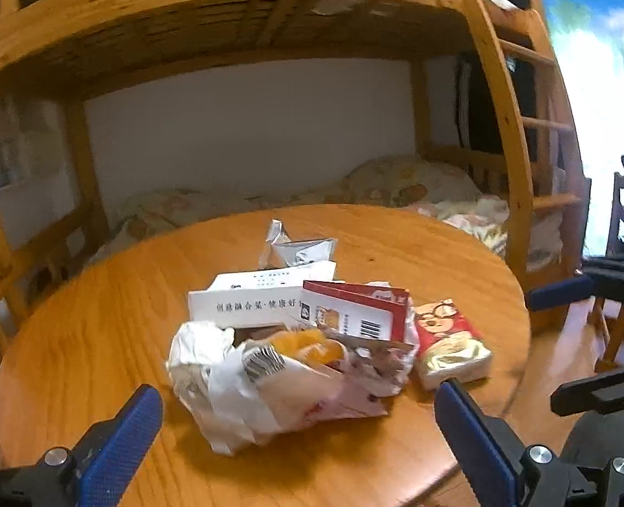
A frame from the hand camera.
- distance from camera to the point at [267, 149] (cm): 213.7
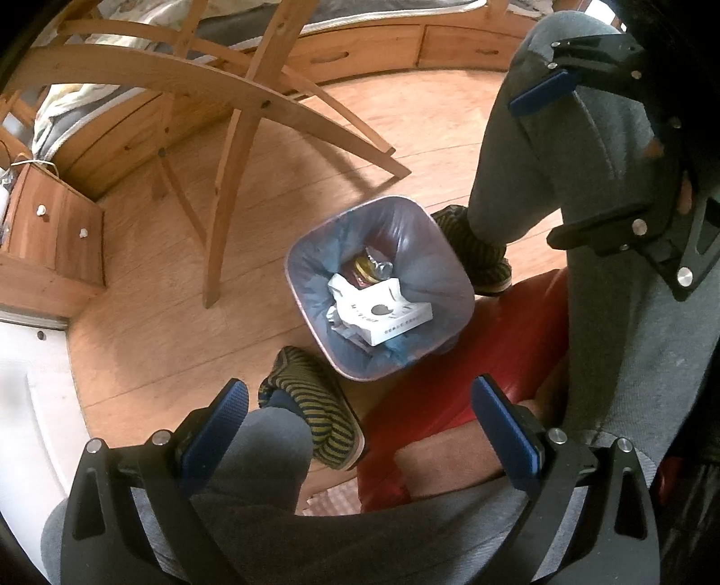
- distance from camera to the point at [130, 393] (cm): 63.9
